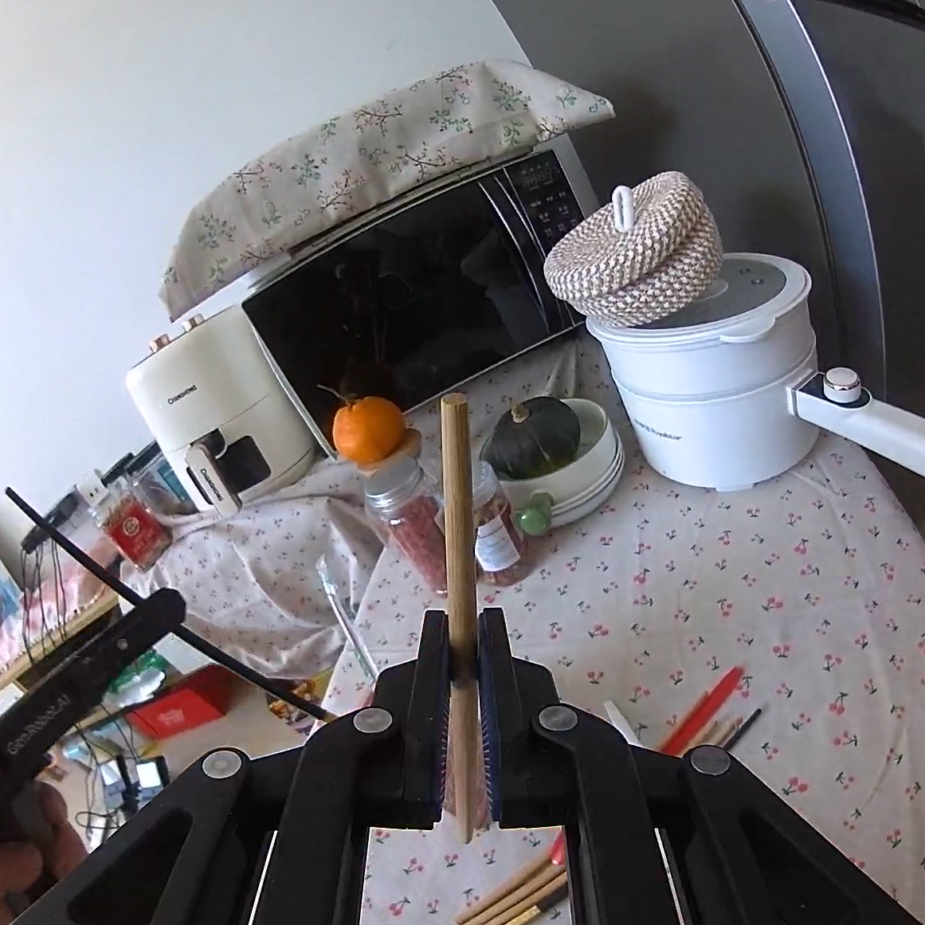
Measured across, the green squash comes to 111 mm.
Between the thin wooden stick at (456, 440) and the white electric pot, the nearer to the camera turns out to be the thin wooden stick.
From the green squash at (535, 440) to the thin wooden stick at (456, 440) it is 404 mm.
